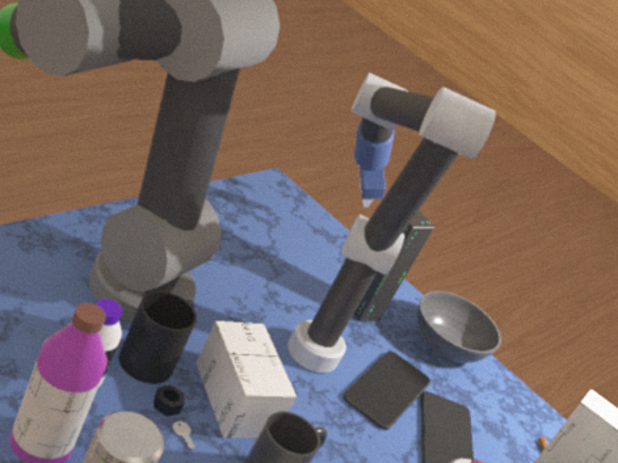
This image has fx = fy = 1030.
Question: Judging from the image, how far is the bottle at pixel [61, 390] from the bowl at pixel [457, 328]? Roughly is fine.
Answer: 0.7 metres

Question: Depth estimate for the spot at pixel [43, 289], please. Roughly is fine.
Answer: 1.3 metres

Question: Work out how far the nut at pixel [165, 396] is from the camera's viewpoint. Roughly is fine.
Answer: 1.2 metres

